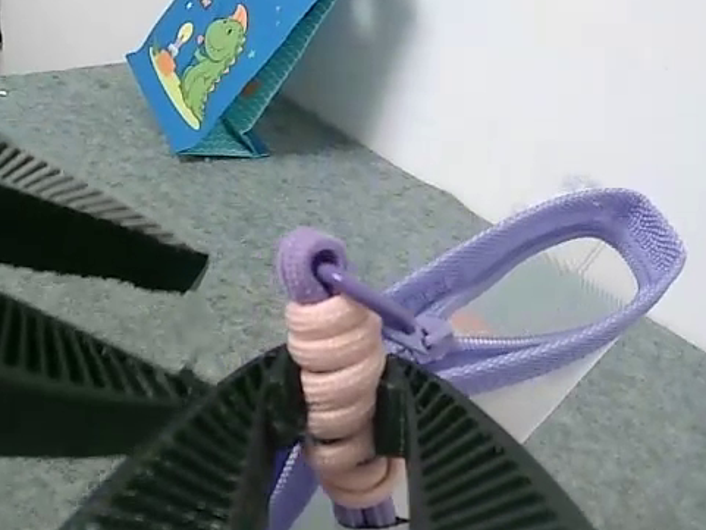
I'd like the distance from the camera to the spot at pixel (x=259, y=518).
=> Approx. 9.8 centimetres.
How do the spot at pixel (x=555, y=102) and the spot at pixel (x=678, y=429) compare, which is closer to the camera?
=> The spot at pixel (x=678, y=429).
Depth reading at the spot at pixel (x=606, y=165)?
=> Approx. 52.2 centimetres.
